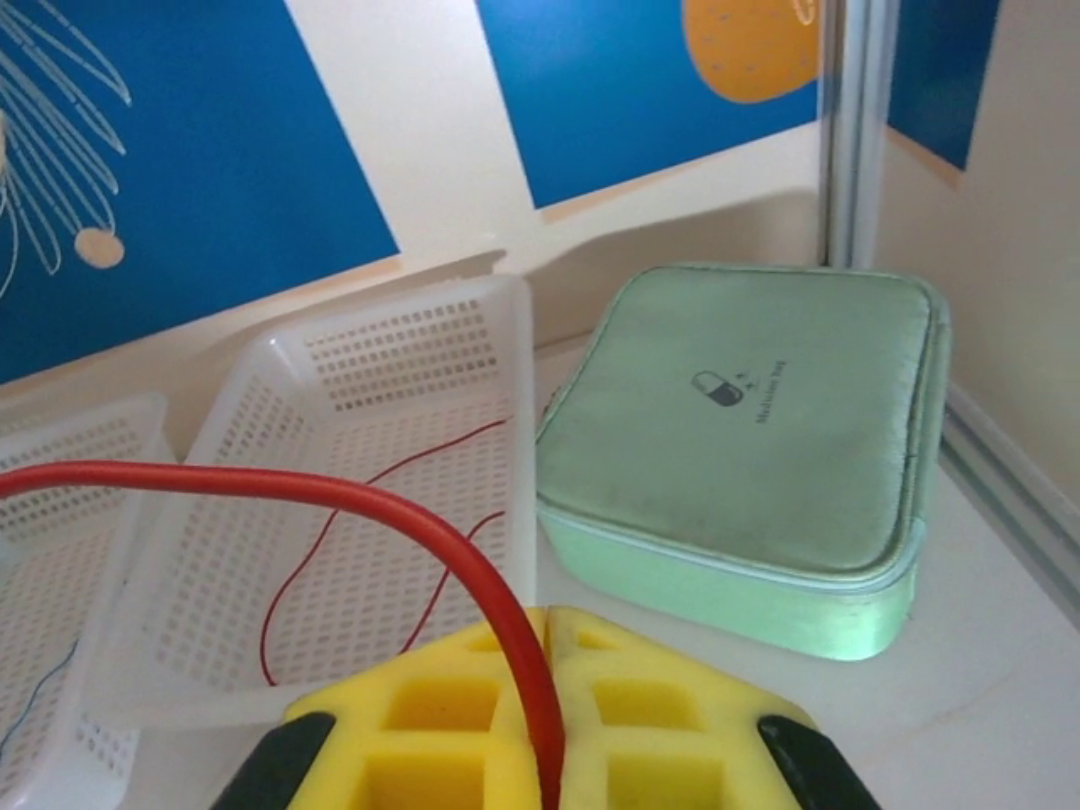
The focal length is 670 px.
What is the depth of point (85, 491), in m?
0.602
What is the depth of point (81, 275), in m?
0.552
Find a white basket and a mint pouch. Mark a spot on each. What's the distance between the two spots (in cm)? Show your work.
White basket: pixel (340, 361), depth ≈ 59.9 cm
Mint pouch: pixel (743, 424), depth ≈ 40.4 cm
Offset in the image plane ≈ 30.8 cm
Depth offset = 59.9 - 40.4 = 19.5 cm
Distance = sqrt(offset in the image plane^2 + depth offset^2) = sqrt(30.8^2 + 19.5^2) = 36.5 cm
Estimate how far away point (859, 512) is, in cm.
33.7
